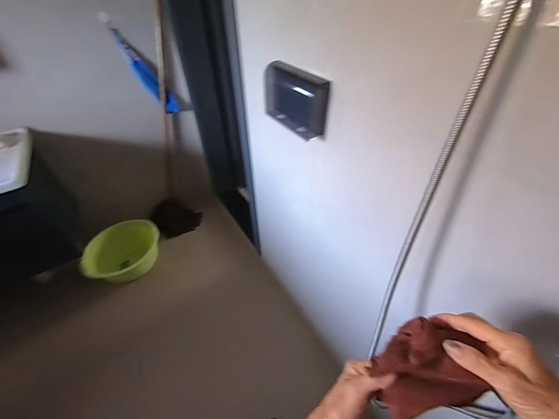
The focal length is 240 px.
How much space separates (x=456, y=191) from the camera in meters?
0.378

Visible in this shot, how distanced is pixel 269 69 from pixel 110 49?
1.381 metres

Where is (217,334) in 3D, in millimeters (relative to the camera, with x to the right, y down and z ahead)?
(-313, 635, 1227)

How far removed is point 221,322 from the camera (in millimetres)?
1271

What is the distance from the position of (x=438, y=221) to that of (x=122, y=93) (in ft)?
6.053

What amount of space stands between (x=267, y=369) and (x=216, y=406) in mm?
331

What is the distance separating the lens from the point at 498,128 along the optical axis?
1.026 feet

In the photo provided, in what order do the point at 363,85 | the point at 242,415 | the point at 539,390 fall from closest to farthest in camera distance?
the point at 539,390 < the point at 363,85 < the point at 242,415

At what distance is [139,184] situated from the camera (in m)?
1.888

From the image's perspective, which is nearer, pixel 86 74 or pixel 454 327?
pixel 454 327

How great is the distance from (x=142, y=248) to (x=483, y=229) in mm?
1893

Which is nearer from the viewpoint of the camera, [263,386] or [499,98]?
[499,98]

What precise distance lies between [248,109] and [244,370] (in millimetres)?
1250

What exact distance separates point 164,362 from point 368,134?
3.889 ft

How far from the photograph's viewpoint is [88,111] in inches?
57.88

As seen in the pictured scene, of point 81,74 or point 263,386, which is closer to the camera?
point 263,386

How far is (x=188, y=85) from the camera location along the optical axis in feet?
4.689

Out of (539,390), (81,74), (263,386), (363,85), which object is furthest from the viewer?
(81,74)

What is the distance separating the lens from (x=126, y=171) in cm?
177.1

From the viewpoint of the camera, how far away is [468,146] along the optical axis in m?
0.339

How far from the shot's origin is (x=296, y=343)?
1474mm

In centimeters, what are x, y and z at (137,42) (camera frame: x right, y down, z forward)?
(-74.9, -88.4, 127.9)

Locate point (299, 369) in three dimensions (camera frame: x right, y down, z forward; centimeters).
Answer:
(11.8, 93.2, 140.9)
